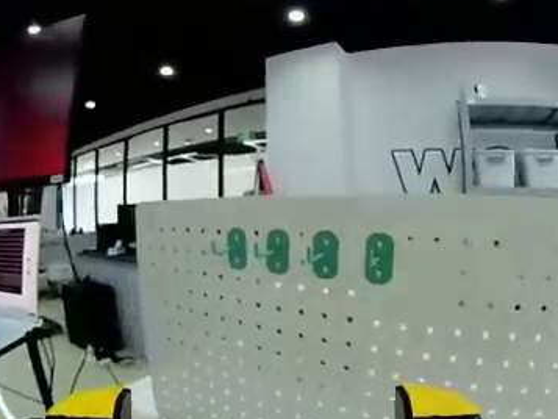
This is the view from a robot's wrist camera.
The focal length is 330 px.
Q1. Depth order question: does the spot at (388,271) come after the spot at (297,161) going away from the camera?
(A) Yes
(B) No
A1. B

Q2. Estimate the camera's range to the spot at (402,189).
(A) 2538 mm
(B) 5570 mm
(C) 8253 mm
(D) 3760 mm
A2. A

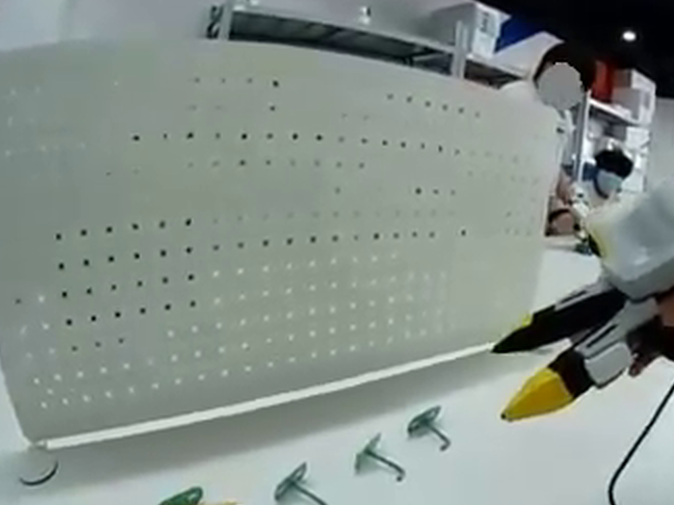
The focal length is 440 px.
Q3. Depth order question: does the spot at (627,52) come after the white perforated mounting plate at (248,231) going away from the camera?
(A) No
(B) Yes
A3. B

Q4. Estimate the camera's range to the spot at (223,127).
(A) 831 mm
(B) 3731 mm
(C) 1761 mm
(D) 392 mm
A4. D

